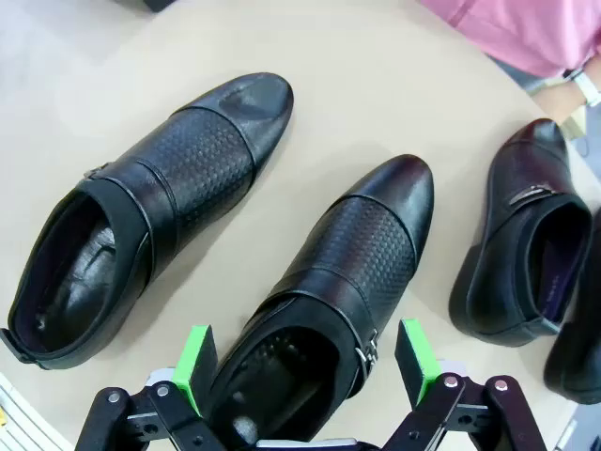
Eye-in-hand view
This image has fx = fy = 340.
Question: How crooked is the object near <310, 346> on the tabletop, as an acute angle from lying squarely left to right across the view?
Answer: 51°

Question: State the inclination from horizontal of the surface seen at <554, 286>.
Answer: 64°

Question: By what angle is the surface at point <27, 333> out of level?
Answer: 59°

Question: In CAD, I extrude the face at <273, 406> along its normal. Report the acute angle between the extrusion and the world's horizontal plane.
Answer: 80°

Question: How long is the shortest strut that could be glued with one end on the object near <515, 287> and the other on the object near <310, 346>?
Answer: 0.05 metres

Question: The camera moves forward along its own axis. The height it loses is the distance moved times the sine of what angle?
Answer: 77°

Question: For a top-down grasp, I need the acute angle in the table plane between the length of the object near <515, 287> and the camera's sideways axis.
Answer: 59°

